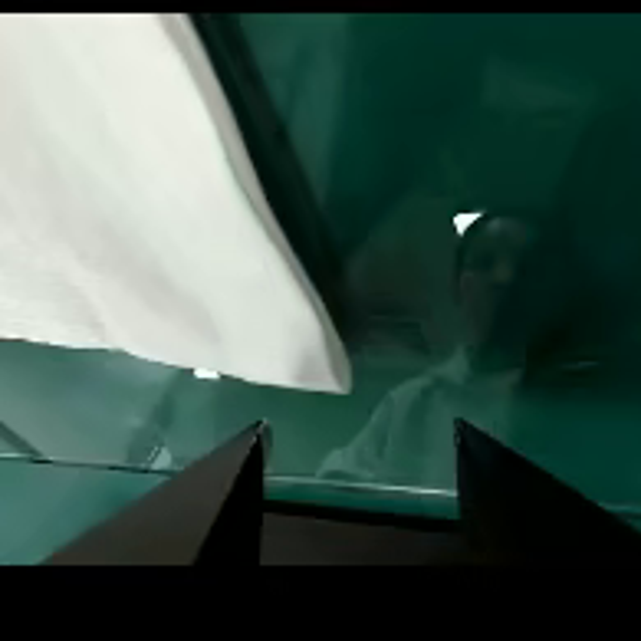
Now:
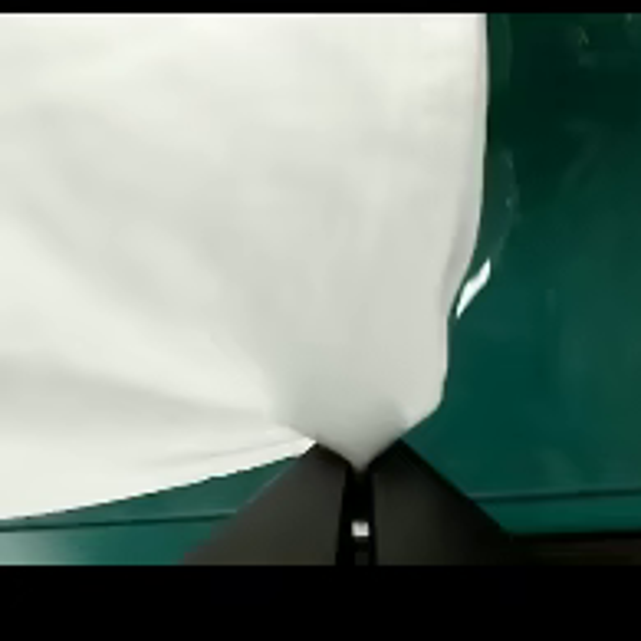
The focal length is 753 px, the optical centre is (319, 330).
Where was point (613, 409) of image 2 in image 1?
out of view
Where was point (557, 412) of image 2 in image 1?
out of view
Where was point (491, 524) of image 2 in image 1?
on the gripper
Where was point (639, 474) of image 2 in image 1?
out of view
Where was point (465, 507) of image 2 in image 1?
on the gripper
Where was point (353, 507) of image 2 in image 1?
on the gripper
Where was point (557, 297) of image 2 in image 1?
out of view
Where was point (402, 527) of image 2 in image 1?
on the gripper
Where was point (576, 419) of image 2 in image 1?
out of view
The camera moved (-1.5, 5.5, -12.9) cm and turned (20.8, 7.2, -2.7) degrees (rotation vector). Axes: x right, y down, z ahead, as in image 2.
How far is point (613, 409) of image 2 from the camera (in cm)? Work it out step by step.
Match in image 1: out of view, so can't triangulate
Depth by eye: about 28.2 cm
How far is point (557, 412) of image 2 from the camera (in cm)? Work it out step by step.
Match in image 1: out of view, so can't triangulate
Depth by eye: about 28.8 cm
